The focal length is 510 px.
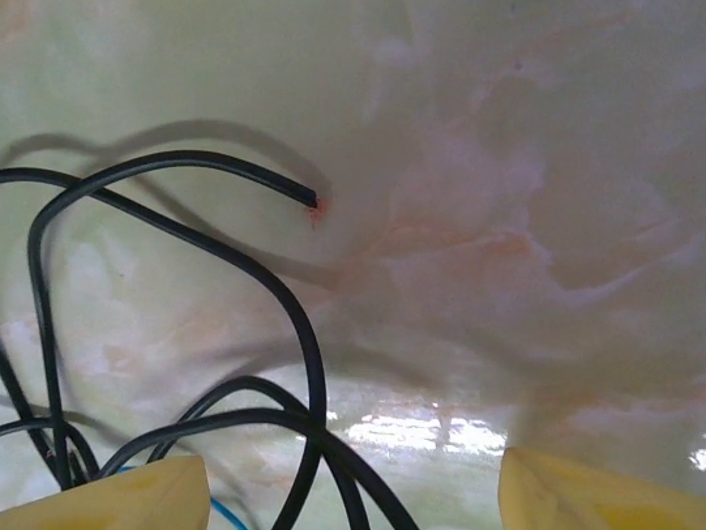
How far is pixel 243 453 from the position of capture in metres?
0.125

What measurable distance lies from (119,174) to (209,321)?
3.9cm

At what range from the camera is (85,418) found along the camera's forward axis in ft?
0.472

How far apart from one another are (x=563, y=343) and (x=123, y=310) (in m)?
0.103

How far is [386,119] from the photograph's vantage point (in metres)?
0.093

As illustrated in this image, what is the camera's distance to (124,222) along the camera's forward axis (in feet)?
0.398

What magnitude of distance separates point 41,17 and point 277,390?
0.102 m

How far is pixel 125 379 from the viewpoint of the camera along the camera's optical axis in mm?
134

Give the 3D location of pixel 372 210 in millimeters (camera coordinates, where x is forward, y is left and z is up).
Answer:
(98, -4, 10)

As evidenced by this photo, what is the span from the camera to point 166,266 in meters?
0.120

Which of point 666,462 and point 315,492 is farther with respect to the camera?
point 315,492

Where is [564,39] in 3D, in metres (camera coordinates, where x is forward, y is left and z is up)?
(0.080, -0.033, 0.035)

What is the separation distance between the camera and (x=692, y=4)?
0.242 ft

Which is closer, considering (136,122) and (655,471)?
(655,471)

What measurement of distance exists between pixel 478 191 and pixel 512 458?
0.047 metres

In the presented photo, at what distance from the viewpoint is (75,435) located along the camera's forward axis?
145 mm

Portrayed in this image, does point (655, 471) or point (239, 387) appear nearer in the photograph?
point (655, 471)

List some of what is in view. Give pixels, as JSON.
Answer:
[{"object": "black cables", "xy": [312, 355]}]
